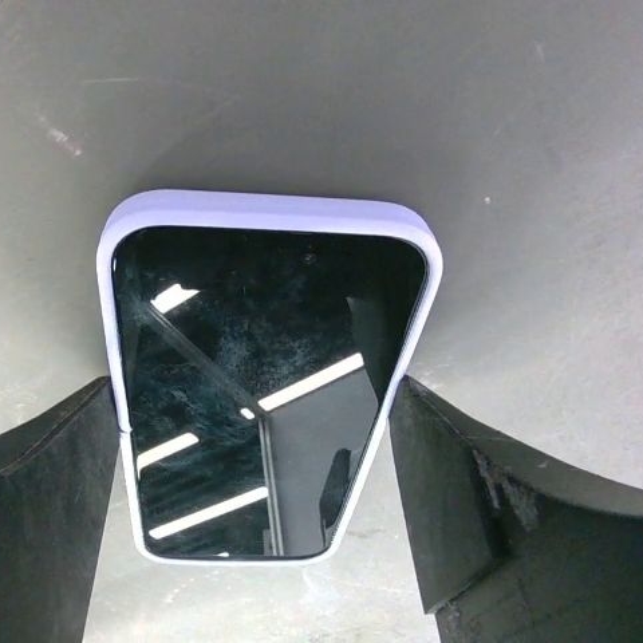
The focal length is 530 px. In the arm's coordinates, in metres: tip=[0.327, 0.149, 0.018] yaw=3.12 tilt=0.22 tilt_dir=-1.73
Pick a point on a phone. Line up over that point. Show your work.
Phone: pixel (265, 389)
Where the gripper would land: (255, 389)
Gap right in the image ~ 0.003 m
Gap up in the image ~ 0.007 m
Image right, in the arm's axes = (cos(yaw), sin(yaw)) = (cos(3.12), sin(3.12)) = (-1.000, 0.022)
Image up, in the arm's axes = (-sin(yaw), cos(yaw)) = (-0.022, -1.000)
Move = gap right * image right + gap up * image up = 0.003 * (-1.000, 0.022) + 0.007 * (-0.022, -1.000) = (-0.003, -0.007) m
Target = tip + move = (0.327, 0.149) + (-0.003, -0.007) = (0.324, 0.142) m
Length of the move = sqrt((-0.003)**2 + (-0.007)**2) = 0.008 m
Already lined up (within 0.02 m)? 0.008 < 0.02, so yes
